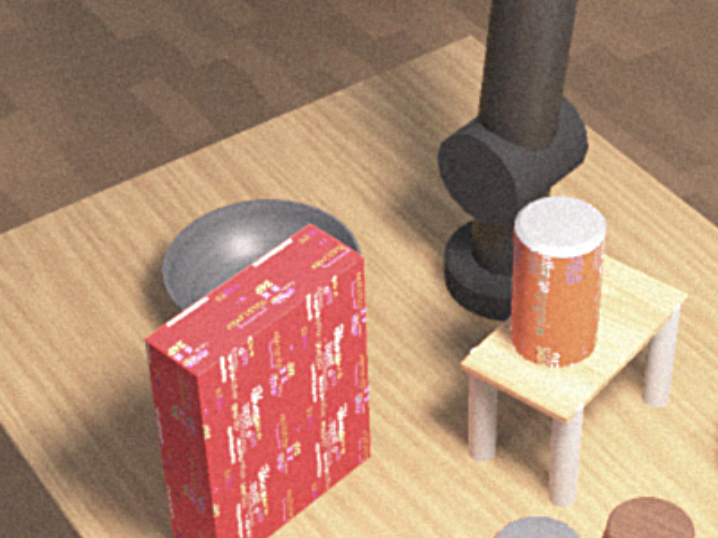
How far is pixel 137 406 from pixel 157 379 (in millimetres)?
239

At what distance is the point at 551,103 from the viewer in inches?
58.90

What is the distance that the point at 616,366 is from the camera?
4.685ft

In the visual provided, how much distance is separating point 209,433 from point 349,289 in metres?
0.15

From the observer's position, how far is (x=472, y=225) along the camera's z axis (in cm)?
161.2

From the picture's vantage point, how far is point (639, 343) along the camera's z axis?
144.6 cm

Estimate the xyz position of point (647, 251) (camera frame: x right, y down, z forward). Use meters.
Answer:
(0.258, -0.015, 1.688)

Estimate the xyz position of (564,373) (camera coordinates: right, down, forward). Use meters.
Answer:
(0.155, 0.080, 1.423)

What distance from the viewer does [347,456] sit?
1484mm

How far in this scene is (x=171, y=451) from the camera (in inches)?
54.15

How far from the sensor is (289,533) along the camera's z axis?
1.46 metres

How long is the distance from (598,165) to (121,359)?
0.50 m

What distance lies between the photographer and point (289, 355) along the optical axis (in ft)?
4.45
